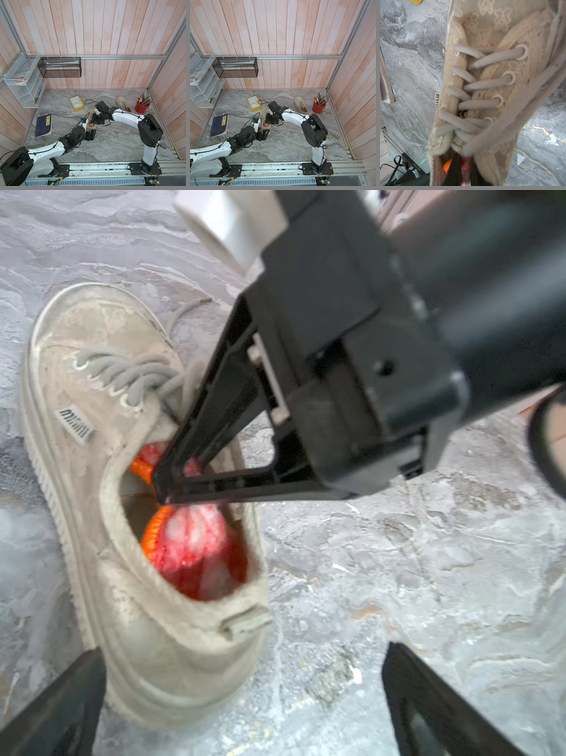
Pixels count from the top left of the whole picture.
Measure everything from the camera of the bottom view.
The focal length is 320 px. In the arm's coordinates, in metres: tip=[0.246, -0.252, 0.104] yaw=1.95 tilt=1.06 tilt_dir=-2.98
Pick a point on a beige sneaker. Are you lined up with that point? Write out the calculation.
Beige sneaker: pixel (94, 394)
Going straight down, the gripper lands at: (182, 672)
Error right in the picture ≈ -0.065 m
Error up in the picture ≈ 0.100 m
Picture right, in the arm's axes = (cos(yaw), sin(yaw)) = (cos(1.95), sin(1.95)) = (-0.370, 0.929)
Picture up, in the arm's axes = (-sin(yaw), cos(yaw)) = (-0.929, -0.370)
Move = error right * picture right + error up * picture up = -0.065 * (-0.370, 0.929) + 0.100 * (-0.929, -0.370) = (-0.069, -0.097) m
Target = tip + move = (0.246, -0.252) + (-0.069, -0.097) = (0.177, -0.349) m
Distance to move = sqrt((-0.069)^2 + (-0.097)^2) = 0.119 m
Lined up (within 0.02 m)? 0.119 >= 0.02, so no
